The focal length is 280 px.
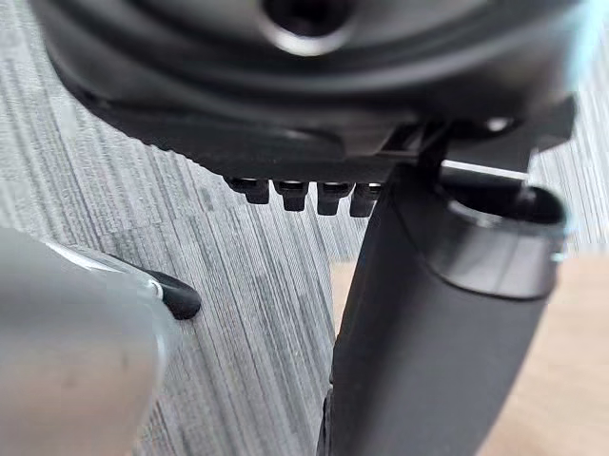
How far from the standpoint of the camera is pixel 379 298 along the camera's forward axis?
56mm

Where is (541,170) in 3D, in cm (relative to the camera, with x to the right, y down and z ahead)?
(86.5, -27.7, 107.9)

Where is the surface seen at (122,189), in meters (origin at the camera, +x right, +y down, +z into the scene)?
(-0.349, -0.096, 0.510)

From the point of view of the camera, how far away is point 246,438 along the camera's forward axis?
577 mm

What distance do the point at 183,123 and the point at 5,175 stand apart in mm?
618

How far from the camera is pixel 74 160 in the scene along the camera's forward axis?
0.48 m

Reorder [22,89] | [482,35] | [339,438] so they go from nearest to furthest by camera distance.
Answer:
[482,35] → [339,438] → [22,89]

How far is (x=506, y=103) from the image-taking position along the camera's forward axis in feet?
0.15

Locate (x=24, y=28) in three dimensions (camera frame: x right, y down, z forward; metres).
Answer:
(-0.492, -0.362, 0.453)

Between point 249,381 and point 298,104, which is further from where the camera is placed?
point 249,381

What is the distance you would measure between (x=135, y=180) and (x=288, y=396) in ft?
1.75

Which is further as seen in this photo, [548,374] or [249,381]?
[249,381]

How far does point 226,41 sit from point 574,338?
31.8 centimetres

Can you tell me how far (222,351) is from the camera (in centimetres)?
56.7

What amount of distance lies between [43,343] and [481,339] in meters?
0.20

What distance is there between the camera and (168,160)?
54.3 centimetres

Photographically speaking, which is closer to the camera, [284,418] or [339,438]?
[339,438]

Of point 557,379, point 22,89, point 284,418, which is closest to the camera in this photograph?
point 557,379

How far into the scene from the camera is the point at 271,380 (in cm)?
60.5

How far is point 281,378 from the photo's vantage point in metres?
0.61

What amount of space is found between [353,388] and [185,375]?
0.58 meters

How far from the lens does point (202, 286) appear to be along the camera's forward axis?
0.56 metres

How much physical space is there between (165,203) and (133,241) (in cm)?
8.8
